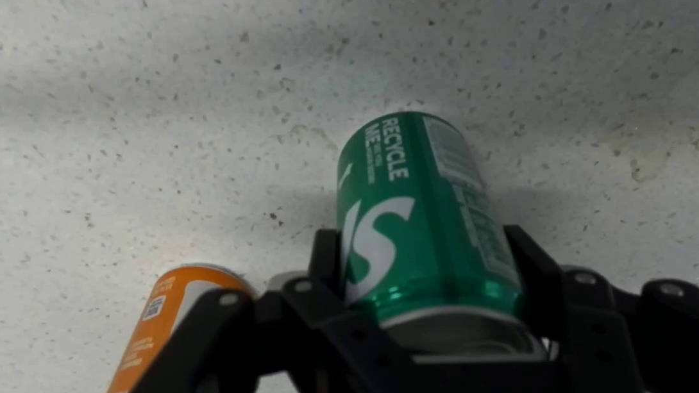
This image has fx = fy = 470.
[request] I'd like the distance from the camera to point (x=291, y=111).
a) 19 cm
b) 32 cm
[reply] a)
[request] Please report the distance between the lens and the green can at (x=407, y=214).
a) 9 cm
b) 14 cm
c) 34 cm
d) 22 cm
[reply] b)
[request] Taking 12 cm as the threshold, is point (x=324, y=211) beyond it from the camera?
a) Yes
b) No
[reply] a)
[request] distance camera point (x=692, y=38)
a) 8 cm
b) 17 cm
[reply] b)
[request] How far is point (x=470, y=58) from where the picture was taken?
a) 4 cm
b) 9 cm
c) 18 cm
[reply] c)
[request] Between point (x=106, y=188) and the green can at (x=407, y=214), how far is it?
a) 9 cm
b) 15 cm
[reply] b)
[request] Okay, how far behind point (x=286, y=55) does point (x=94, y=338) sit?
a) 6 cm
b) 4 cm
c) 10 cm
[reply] c)
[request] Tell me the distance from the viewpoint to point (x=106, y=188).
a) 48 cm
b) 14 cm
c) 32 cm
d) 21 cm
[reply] d)
